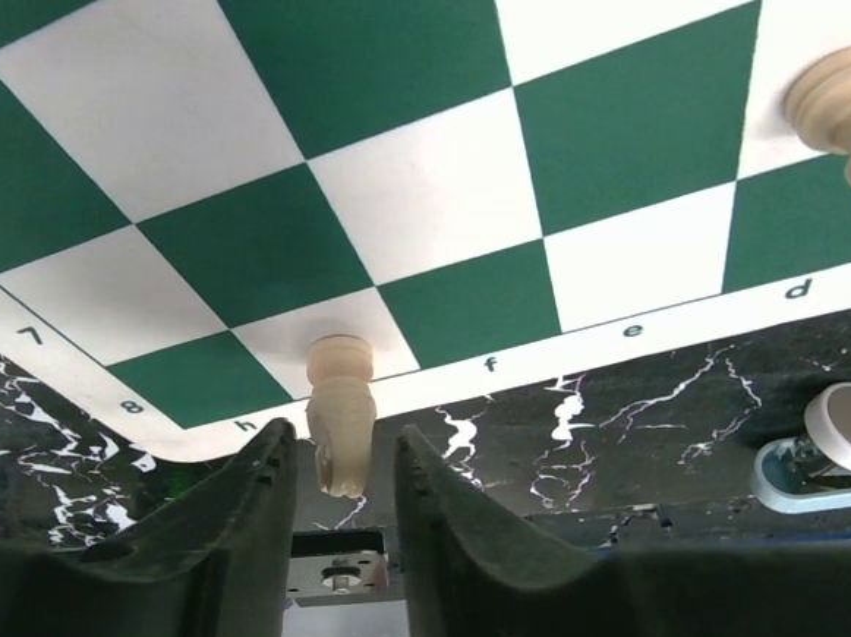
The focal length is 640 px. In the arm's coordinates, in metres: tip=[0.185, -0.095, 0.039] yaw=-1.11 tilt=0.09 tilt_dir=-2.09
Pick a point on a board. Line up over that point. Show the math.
Board: at (175, 186)
Going straight down, the gripper lands at: (341, 432)
Error right in the picture ≈ -0.029 m
Error up in the picture ≈ 0.056 m
Picture right, in the arm's axes = (cos(yaw), sin(yaw)) = (cos(-1.11), sin(-1.11)) = (0.445, -0.896)
Picture up, in the arm's axes = (-sin(yaw), cos(yaw)) = (0.896, 0.445)
Move = error right · picture right + error up · picture up = -0.029 · (0.445, -0.896) + 0.056 · (0.896, 0.445) = (0.037, 0.051) m
New position = tip + move = (0.185, -0.095) + (0.037, 0.051) = (0.222, -0.044) m
Distance to move = √(0.037² + 0.051²) = 0.063 m
Lined up already (within 0.02 m)? 0.063 ≥ 0.02, so no
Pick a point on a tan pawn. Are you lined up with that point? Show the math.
Tan pawn: at (848, 95)
Going straight down, the gripper lands at: (341, 432)
Error right in the picture ≈ 0.080 m
Error up in the picture ≈ 0.076 m
Picture right, in the arm's axes = (cos(yaw), sin(yaw)) = (cos(-1.11), sin(-1.11)) = (0.445, -0.896)
Picture up, in the arm's axes = (-sin(yaw), cos(yaw)) = (0.896, 0.445)
Move = error right · picture right + error up · picture up = 0.080 · (0.445, -0.896) + 0.076 · (0.896, 0.445) = (0.104, -0.038) m
New position = tip + move = (0.185, -0.095) + (0.104, -0.038) = (0.289, -0.133) m
Distance to move = √(0.104² + (-0.038)²) = 0.111 m
Lined up (within 0.02 m)? 0.111 ≥ 0.02, so no
